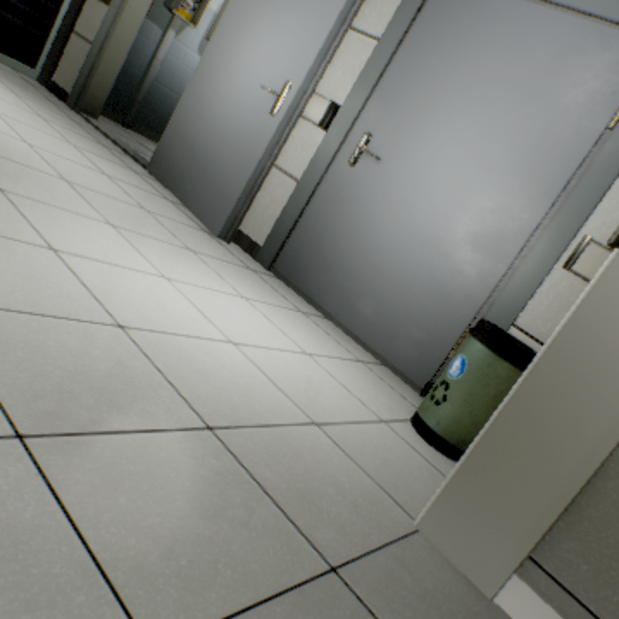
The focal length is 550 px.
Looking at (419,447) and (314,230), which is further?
(314,230)

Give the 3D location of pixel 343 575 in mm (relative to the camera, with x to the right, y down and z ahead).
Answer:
(81, 604, 1210)

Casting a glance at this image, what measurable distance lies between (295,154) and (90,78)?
8.80 ft

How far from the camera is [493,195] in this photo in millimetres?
2932

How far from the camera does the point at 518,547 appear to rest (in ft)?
4.65

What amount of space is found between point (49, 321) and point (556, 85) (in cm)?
264

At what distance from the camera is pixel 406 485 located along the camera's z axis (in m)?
1.83

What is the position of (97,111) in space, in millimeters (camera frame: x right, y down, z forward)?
(-1984, -1856, 5535)

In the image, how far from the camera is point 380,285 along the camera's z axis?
3.25 m

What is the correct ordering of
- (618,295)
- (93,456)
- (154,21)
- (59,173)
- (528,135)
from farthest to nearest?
(154,21) → (59,173) → (528,135) → (618,295) → (93,456)

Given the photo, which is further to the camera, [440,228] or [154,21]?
[154,21]

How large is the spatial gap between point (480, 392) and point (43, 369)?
1630 millimetres

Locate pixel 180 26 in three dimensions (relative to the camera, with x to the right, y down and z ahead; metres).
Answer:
(-1.39, -3.08, 6.39)

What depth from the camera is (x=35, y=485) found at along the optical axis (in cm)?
100

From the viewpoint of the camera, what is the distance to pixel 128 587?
0.90m

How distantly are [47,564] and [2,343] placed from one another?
65cm

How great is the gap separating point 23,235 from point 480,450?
1694 millimetres

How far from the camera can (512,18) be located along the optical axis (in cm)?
303

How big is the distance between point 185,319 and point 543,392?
1305 millimetres

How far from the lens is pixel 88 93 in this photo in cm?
540

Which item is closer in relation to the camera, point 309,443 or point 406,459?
point 309,443

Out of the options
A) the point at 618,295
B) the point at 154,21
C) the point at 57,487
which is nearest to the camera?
the point at 57,487

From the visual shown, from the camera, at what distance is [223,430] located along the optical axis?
152cm
